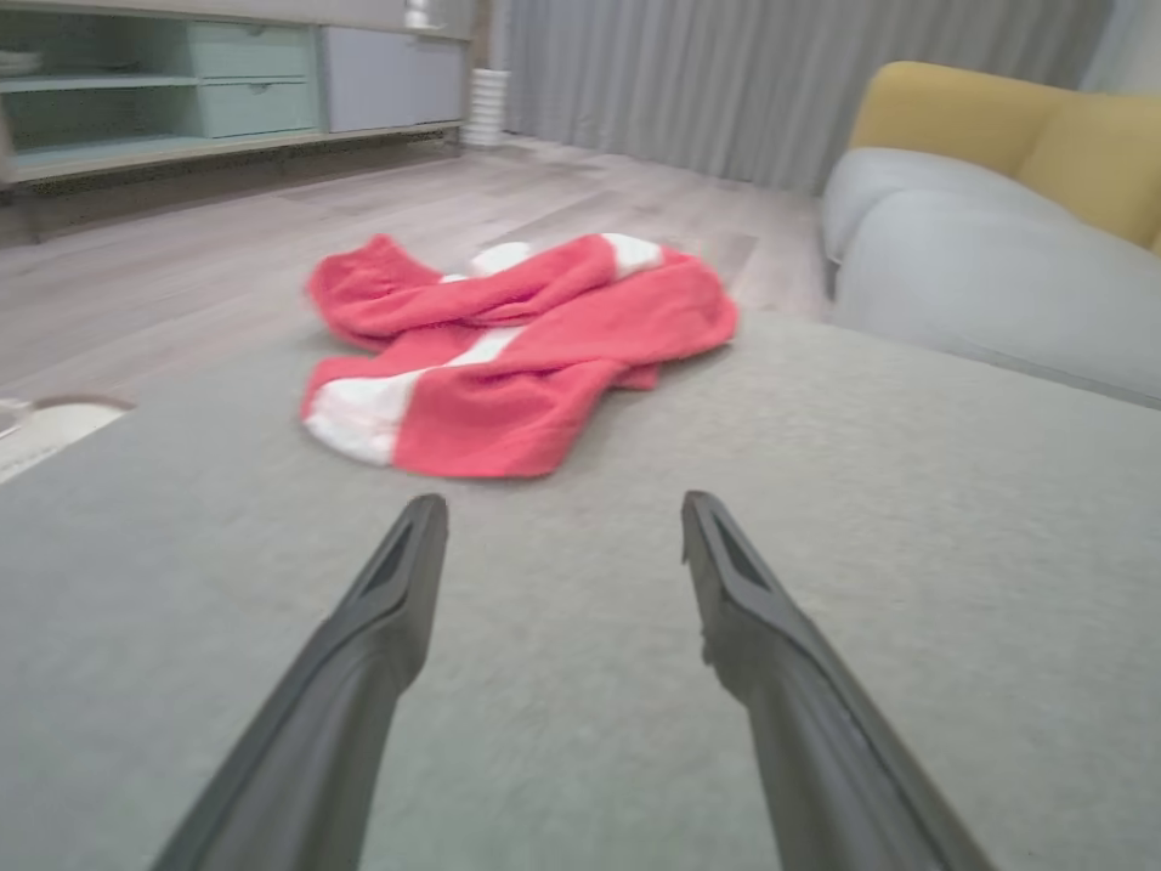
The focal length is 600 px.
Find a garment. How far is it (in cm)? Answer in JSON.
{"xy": [514, 352], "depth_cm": 26.1}
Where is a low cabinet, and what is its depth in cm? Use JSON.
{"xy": [148, 86], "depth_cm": 155.0}
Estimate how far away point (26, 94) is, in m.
1.31
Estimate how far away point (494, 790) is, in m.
0.15
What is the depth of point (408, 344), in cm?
30.1
